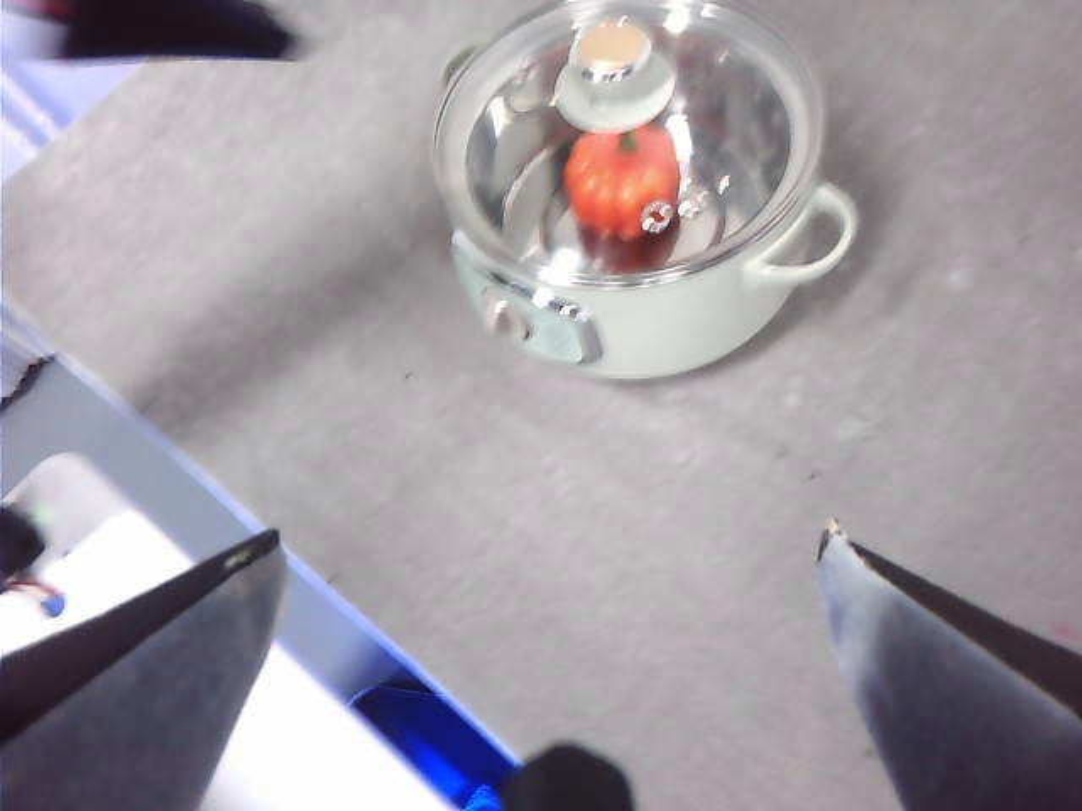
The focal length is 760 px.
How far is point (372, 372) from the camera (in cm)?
58.2
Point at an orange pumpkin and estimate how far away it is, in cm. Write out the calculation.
Location: (622, 185)
Edges: (566, 192), (678, 177)
Apparent size = √((678 - 566)² + (192 - 177)²) = 113 px
Physical size ≈ 7.8 cm
Depth = focal length × physical size / apparent size = 760 × 7.8 / 113 = 52.5 cm
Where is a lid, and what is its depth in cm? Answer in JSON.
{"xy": [721, 103], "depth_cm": 53.2}
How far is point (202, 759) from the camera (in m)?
0.103
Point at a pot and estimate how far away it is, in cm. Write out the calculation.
Location: (677, 320)
Edges: (451, 239), (825, 125)
Apparent size = √((825 - 451)² + (239 - 125)²) = 391 px
Physical size ≈ 23.6 cm
Depth = focal length × physical size / apparent size = 760 × 23.6 / 391 = 45.9 cm
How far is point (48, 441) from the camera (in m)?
1.455
